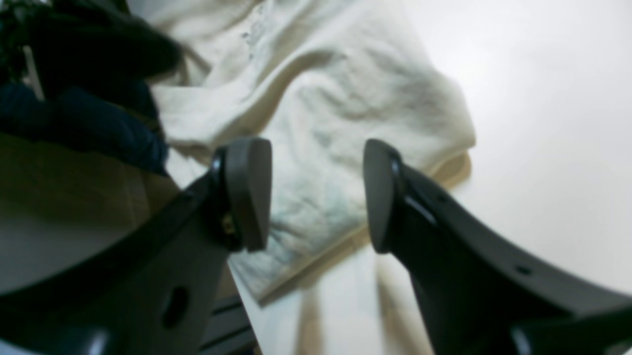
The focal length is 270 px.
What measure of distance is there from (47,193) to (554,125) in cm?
217.3

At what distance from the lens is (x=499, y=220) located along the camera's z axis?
0.139 meters

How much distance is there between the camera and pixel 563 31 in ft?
0.461

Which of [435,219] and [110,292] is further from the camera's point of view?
[435,219]

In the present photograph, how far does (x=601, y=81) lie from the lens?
0.130 meters

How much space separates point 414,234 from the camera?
0.260 ft

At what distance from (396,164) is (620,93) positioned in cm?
13.1

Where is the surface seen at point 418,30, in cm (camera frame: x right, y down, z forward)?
(6.7, -9.7, 17.7)

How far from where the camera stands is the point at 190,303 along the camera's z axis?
2.86 inches

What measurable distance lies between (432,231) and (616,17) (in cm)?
16.4

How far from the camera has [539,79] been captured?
0.142 metres

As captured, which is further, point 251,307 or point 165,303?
point 251,307

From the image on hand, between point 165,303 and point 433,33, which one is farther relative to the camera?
point 433,33

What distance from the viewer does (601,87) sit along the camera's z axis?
13.0 cm

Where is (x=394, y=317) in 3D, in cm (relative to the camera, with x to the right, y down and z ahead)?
(4.5, 8.0, 15.5)

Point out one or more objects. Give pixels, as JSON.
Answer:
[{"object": "t-shirt", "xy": [335, 98]}]

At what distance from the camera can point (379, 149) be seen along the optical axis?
3.78 inches
